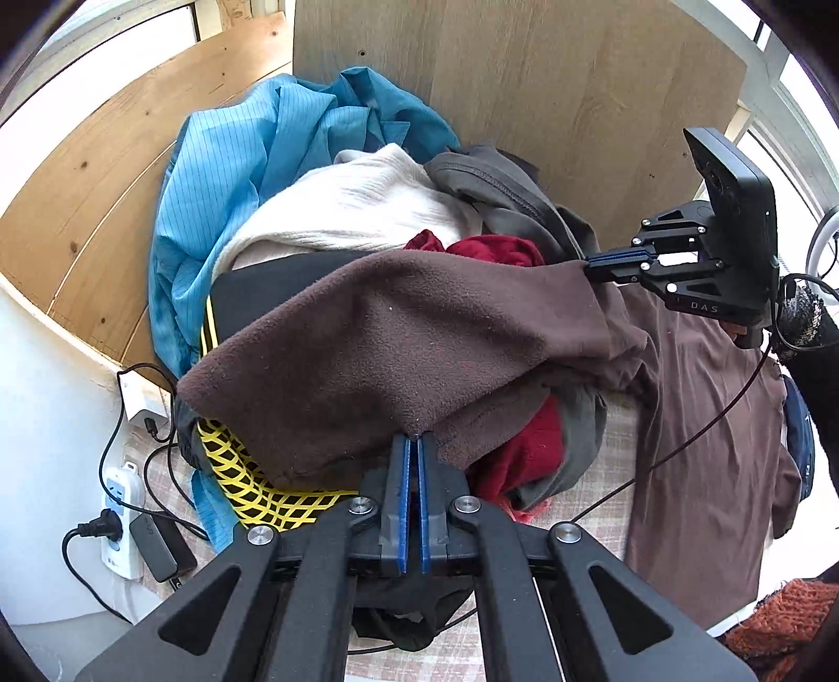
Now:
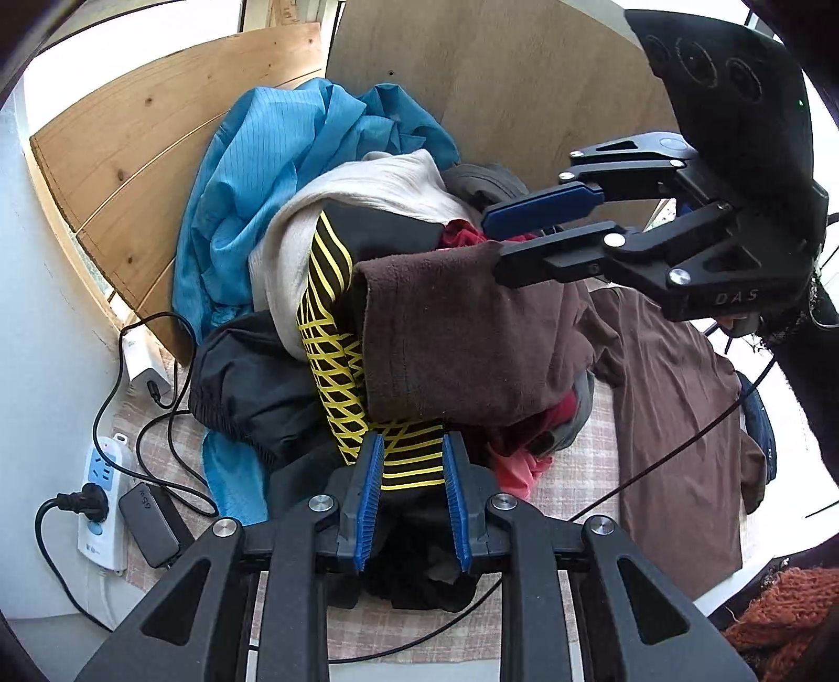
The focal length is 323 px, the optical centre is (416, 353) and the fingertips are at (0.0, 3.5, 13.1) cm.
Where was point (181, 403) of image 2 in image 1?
[174, 437]
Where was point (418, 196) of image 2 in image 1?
[380, 209]
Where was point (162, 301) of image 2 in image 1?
[143, 348]
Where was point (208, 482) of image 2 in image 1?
[199, 513]
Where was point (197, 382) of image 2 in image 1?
[177, 426]
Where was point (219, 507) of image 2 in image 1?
[209, 535]
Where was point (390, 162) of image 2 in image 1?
[348, 171]
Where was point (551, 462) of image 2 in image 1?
[546, 504]
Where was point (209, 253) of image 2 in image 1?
[172, 301]
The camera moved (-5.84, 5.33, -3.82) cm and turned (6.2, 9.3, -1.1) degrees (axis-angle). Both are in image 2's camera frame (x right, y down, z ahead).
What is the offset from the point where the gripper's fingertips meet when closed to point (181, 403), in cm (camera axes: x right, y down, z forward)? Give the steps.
Same point in image 1: (174, 437)
Lens distortion: too large to triangulate
Estimated depth: about 23.3 cm
Right of the camera: about -21.3 cm
Down from the camera: about 4.5 cm
Offset = (right, down, depth) - fingertips = (-21.3, 4.5, 23.3) - (0.0, 3.5, 13.1) = (-21.3, 1.0, 10.2) cm
Between the fingers? no
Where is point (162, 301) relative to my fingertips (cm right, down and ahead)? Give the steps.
Same point in image 1: (143, 348)
Lens distortion: too large to triangulate
Estimated depth: about 20.4 cm
Right of the camera: about -21.1 cm
Down from the camera: about -4.3 cm
Offset = (right, down, depth) - fingertips = (-21.1, -4.3, 20.4) - (0.0, 3.5, 13.1) = (-21.1, -7.8, 7.3) cm
Between the fingers? no
